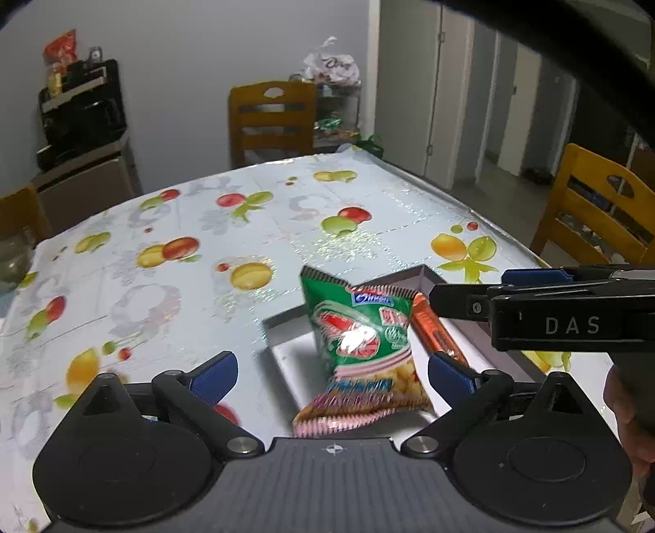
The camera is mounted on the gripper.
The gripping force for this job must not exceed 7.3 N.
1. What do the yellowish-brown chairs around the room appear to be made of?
They appear to be made of wood.
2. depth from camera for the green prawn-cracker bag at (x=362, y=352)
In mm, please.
about 201 millimetres
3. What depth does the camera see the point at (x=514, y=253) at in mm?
about 382 millimetres
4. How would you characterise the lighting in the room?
The indoor lighting is rather subdued, with a bright sheen visible on parts of the tabletop.
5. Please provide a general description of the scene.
The photo shows an indoor room with a table dressed in a fruit-patterned covering, on which snack packages rest in a shallow open box. A dark gripper with blue accents occupies the foreground. Chairs, a wall and doorways are visible in the background.
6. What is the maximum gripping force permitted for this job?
7.3 N
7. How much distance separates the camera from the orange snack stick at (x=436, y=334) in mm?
about 288 millimetres
